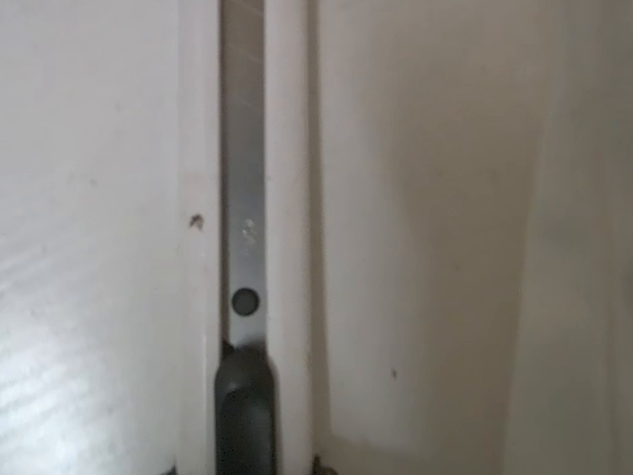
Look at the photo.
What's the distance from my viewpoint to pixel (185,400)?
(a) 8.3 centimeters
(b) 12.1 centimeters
(a) 8.3 centimeters

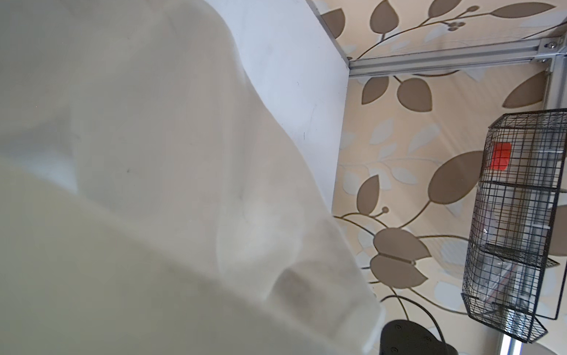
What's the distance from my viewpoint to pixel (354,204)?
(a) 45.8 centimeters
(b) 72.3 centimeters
(b) 72.3 centimeters

